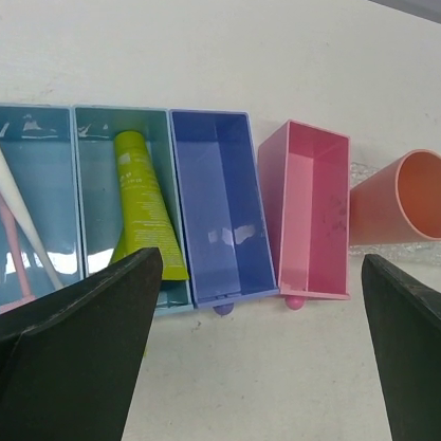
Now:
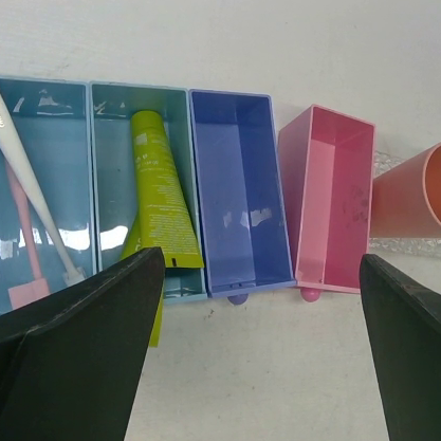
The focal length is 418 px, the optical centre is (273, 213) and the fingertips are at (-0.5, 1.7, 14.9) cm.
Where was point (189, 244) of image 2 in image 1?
[174, 257]
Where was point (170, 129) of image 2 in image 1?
[152, 148]
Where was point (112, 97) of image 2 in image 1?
[95, 120]
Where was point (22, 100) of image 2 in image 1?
[7, 125]
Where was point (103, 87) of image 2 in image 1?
[86, 110]
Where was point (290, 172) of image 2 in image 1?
[269, 186]
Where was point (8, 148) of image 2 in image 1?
out of view
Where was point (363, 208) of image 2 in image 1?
[341, 218]
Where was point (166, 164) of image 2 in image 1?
[149, 181]
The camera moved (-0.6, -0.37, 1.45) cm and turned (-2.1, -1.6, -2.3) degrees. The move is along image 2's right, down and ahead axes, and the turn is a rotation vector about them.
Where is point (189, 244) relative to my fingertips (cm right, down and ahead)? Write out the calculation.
In image 1: (174, 257)
Lens distortion: small
Without the rotation = (174, 257) rotated by (2.1, 1.6, 2.3) degrees = (185, 238)
Parallax in y = 238 - 244 = -6 px, too small to triangulate
Depth ≈ 30.8 cm
Right of the camera = (x - centre x) × depth / focal length = (189 - 273) × 30.8 / 418 = -6.2 cm
Down from the camera = (y - centre y) × depth / focal length = (244 - 213) × 30.8 / 418 = 2.3 cm
Offset = (right, down, depth) - fingertips = (-6.2, 2.3, 30.8) - (-0.5, 1.7, 14.9) = (-5.7, 0.6, 15.9) cm
Would closing now pinch that exact spot? no
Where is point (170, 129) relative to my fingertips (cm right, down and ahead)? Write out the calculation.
In image 1: (152, 148)
Lens distortion: small
Without the rotation = (152, 148) rotated by (2.1, 1.6, 2.3) degrees = (167, 128)
Parallax in x = 167 - 170 = -3 px, too small to triangulate
Depth ≈ 38.0 cm
Right of the camera = (x - centre x) × depth / focal length = (170 - 273) × 38.0 / 418 = -9.4 cm
Down from the camera = (y - centre y) × depth / focal length = (129 - 213) × 38.0 / 418 = -7.6 cm
Offset = (right, down, depth) - fingertips = (-9.4, -7.6, 38.0) - (-0.5, 1.7, 14.9) = (-8.9, -9.3, 23.1) cm
Would closing now pinch that exact spot? no
